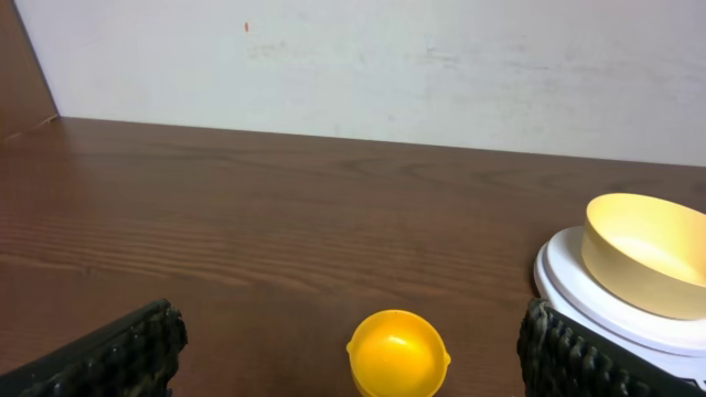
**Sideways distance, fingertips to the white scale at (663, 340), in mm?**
Looks like 221 millimetres to the right.

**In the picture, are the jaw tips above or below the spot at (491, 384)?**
The jaw tips appear above the spot at (491, 384) in the picture.

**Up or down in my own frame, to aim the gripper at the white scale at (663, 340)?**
In the tool frame, pointing straight at the white scale at (663, 340) requires the gripper to move down.

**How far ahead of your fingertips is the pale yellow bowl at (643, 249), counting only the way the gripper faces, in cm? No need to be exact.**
Approximately 20 centimetres.

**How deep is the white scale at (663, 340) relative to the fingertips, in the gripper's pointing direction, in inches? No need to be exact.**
4 inches from the fingertips.

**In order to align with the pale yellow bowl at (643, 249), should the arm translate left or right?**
Right for the pale yellow bowl at (643, 249).

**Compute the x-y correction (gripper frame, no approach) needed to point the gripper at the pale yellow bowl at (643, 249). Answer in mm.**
The gripper should go 261 millimetres to the right and 110 millimetres down.

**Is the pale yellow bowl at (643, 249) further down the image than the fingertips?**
No.

